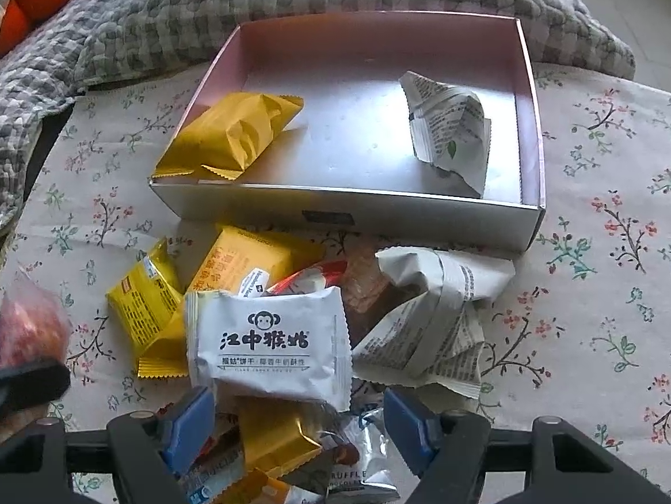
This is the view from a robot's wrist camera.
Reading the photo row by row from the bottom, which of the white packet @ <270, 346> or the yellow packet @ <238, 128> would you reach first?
the white packet
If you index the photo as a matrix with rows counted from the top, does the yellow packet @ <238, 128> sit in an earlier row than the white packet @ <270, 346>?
yes
